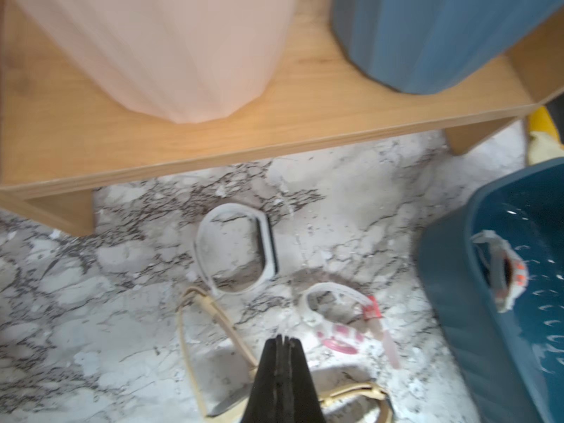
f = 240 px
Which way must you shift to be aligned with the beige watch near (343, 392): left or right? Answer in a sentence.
To center on the beige watch near (343, 392), the arm must translate right.

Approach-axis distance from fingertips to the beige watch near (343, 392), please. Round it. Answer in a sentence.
Ignoring sideways offset, the beige watch near (343, 392) is ahead of the fingertips along the gripper's pointing direction by 4cm.

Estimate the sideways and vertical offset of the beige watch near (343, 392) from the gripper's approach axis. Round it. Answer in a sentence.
The sideways and vertical offset from the gripper's axis to the beige watch near (343, 392) is 5cm to the right and 10cm down.

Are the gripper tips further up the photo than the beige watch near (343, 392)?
Yes.

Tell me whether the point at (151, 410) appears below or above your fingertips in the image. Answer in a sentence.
The point at (151, 410) appears below the fingertips in the image.

